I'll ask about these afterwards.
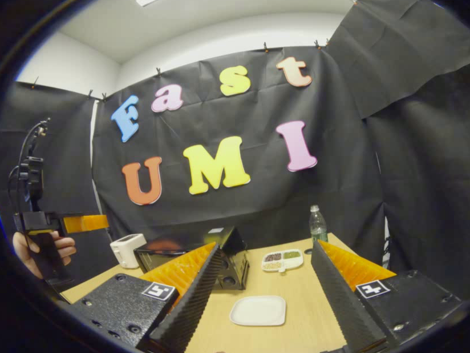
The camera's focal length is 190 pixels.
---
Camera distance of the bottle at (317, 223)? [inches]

23.0 inches

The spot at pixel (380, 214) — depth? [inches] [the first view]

31.3 inches

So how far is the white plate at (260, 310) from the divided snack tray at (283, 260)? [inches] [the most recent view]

11.6 inches

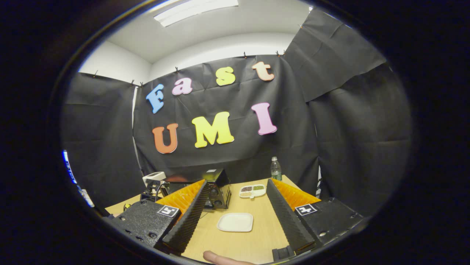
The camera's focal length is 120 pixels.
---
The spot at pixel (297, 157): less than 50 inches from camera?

yes

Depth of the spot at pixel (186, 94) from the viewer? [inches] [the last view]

41.5 inches

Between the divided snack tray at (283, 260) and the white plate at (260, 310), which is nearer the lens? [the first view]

the white plate

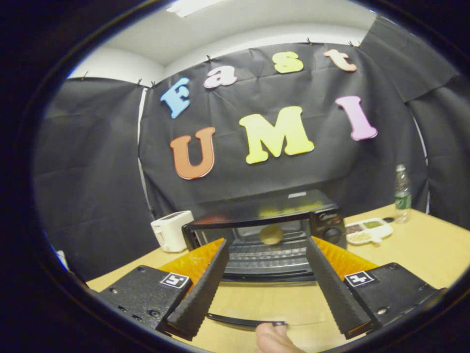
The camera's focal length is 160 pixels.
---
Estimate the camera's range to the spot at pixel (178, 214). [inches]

33.0 inches

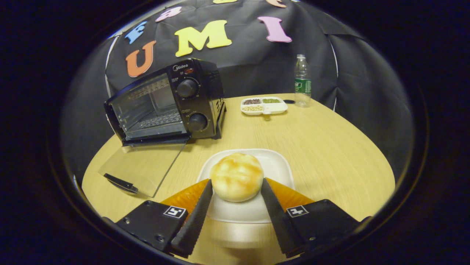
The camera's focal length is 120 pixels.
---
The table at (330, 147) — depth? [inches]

7.4 inches

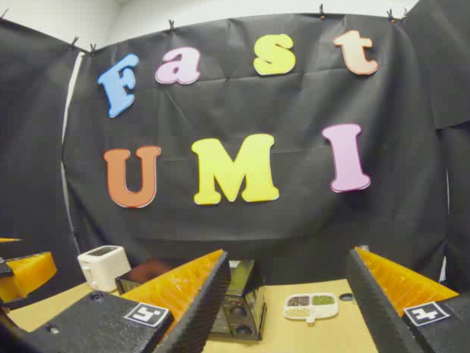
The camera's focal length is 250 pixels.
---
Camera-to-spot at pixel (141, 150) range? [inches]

42.6 inches

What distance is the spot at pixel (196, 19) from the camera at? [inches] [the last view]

44.0 inches

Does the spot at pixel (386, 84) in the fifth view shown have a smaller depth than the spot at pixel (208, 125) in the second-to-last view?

no

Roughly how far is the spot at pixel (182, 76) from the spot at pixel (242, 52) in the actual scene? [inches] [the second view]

32.7 inches

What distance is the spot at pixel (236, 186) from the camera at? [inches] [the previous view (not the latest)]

4.5 inches

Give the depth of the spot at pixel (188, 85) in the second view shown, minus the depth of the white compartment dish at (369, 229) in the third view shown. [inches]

28.5 inches

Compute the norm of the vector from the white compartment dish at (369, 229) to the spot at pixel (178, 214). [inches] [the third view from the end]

36.0 inches

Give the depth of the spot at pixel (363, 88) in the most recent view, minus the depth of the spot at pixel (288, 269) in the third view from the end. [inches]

23.7 inches

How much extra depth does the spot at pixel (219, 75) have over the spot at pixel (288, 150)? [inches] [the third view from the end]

5.1 inches

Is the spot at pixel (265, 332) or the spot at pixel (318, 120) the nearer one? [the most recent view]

the spot at pixel (265, 332)

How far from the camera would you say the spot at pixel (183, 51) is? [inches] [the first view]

47.6 inches

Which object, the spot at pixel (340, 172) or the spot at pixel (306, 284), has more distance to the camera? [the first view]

the spot at pixel (340, 172)

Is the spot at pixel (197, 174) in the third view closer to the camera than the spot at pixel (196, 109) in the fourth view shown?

no

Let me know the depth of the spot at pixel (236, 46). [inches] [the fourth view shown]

19.2 inches

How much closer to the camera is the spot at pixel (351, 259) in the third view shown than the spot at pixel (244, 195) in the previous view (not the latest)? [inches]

1.4 inches

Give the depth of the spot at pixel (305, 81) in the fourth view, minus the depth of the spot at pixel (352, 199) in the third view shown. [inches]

-11.9 inches

